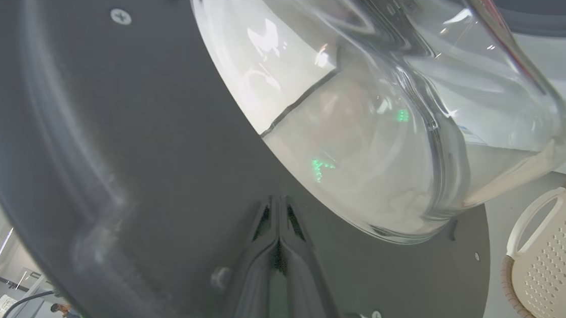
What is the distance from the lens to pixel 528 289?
322mm

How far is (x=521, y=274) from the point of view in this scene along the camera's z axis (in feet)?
1.045

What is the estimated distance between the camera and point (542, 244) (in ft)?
1.067

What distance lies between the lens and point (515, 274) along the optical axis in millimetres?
315

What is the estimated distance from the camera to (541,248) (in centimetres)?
32.6
